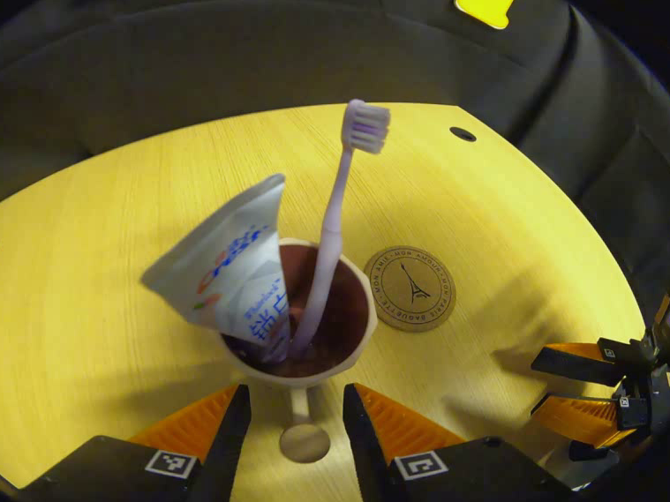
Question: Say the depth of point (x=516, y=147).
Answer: It's roughly 657 mm from the lens.

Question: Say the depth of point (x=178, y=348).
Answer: It's roughly 179 mm from the lens.

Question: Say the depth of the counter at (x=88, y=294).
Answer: It's roughly 184 mm from the lens.

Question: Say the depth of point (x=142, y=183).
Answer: It's roughly 272 mm from the lens.

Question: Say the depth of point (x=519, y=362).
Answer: It's roughly 208 mm from the lens.

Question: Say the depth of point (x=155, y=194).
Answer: It's roughly 264 mm from the lens.

